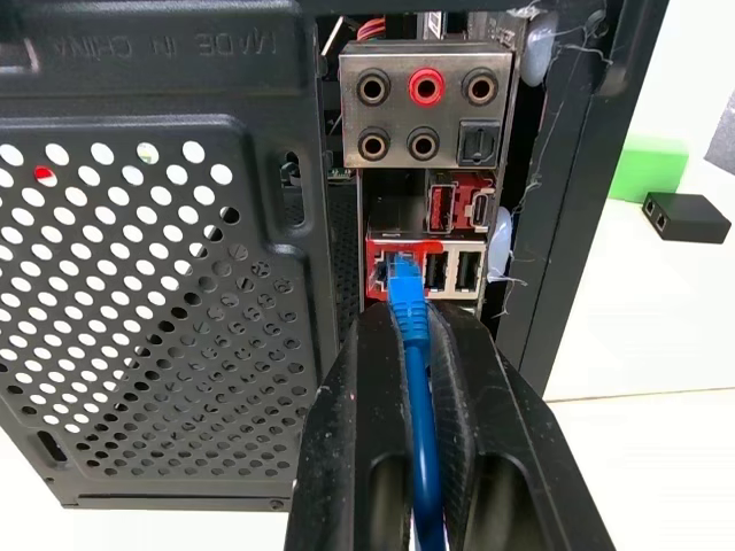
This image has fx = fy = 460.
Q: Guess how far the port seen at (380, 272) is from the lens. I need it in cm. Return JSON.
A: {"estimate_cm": 12.8}
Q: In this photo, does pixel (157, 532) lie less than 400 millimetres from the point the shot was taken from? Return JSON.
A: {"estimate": true}
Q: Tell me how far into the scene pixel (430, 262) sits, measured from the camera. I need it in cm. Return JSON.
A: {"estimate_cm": 12.6}
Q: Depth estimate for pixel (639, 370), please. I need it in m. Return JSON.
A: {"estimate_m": 0.251}
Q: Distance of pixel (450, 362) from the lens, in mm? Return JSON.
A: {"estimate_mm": 71}
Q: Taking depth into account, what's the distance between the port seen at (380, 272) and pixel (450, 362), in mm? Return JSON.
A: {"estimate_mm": 59}
